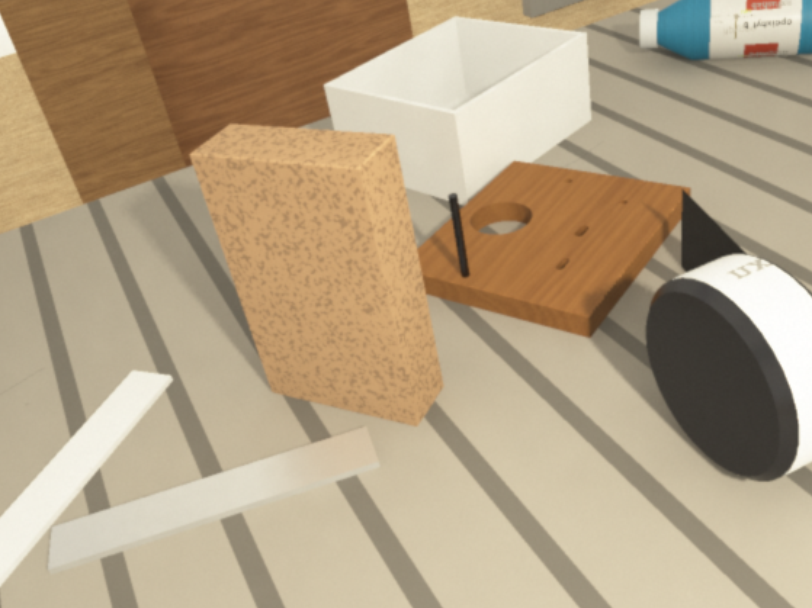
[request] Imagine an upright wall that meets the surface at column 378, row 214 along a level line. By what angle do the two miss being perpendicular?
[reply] around 90 degrees
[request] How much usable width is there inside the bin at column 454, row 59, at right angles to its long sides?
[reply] around 115mm
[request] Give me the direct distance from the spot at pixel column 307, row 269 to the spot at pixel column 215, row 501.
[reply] around 111mm
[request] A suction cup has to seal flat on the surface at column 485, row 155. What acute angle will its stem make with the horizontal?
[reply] around 0 degrees
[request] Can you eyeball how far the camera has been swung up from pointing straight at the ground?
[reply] around 55 degrees
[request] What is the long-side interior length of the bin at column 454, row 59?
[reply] around 133mm
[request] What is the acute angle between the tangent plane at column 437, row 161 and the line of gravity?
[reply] around 0 degrees
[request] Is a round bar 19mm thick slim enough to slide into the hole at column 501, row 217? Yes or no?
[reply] yes
